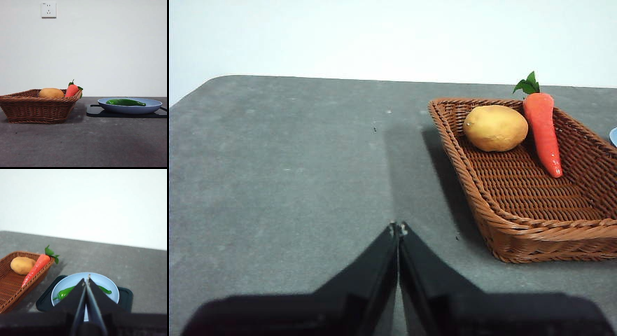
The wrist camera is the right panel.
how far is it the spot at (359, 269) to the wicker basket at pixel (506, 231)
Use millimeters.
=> About 179 millimeters
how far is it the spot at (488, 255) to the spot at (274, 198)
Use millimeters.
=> About 224 millimeters
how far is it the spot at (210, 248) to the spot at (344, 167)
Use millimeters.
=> About 173 millimeters
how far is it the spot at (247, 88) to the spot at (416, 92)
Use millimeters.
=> About 344 millimeters
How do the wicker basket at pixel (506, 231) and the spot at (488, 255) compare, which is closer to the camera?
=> The wicker basket at pixel (506, 231)
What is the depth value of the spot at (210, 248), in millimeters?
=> About 274 millimeters
